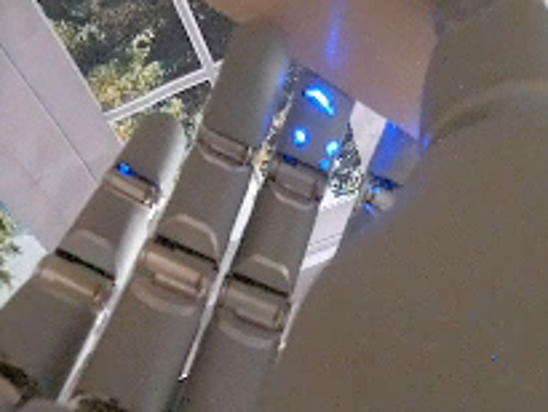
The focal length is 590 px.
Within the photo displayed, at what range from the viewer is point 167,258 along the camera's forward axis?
11.5 cm

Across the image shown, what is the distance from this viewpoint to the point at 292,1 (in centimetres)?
13.6

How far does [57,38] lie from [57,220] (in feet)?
0.653

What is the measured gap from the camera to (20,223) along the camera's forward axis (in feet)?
2.219

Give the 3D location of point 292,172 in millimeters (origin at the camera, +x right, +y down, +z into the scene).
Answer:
(4, -6, 134)

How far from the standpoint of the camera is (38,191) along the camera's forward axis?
25.81 inches

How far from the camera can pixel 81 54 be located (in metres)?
0.578

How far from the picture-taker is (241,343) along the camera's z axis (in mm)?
113

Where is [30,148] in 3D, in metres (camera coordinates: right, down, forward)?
(-0.249, -0.050, 0.624)

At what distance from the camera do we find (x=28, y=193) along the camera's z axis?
65.5cm

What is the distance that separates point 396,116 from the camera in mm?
139

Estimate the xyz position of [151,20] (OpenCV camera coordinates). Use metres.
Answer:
(-0.111, -0.151, 0.569)

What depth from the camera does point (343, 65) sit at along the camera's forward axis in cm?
13.8
